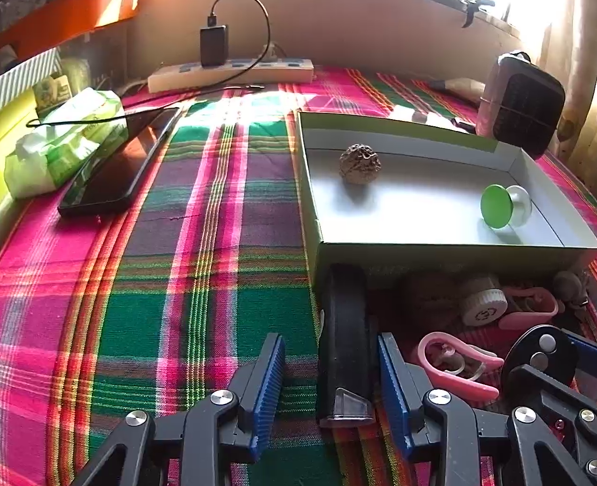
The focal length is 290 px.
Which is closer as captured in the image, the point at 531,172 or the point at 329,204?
the point at 329,204

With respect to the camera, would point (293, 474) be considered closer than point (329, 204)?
Yes

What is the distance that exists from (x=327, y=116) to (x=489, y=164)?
0.587 feet

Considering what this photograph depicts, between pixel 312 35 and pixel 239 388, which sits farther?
pixel 312 35

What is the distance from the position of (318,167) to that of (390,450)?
0.192 meters

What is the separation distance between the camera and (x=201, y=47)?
1.157 ft

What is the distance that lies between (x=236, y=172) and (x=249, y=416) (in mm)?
181

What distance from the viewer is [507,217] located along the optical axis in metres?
0.171

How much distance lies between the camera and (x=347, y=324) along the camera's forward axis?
0.107m

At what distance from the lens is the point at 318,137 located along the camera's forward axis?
233mm

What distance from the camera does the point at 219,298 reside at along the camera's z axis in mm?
142

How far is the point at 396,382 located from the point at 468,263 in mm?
85

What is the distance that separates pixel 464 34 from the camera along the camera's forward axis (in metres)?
0.440

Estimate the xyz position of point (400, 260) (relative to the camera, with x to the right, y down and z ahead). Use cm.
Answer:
(4.7, 0.8, 12.9)

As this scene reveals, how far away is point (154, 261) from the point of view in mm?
155

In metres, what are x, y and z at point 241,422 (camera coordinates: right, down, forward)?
(-0.017, 0.050, 0.070)

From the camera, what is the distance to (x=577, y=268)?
15.5 cm

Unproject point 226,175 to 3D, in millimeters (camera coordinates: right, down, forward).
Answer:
(-55, -51, 214)

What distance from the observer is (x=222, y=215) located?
0.595 ft

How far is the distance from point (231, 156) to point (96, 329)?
0.542 ft

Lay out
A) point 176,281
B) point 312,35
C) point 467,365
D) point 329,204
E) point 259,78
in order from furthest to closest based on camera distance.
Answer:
point 312,35, point 259,78, point 329,204, point 176,281, point 467,365

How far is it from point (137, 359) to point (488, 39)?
31.01 inches

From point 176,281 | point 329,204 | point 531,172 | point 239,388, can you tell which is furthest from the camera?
point 531,172
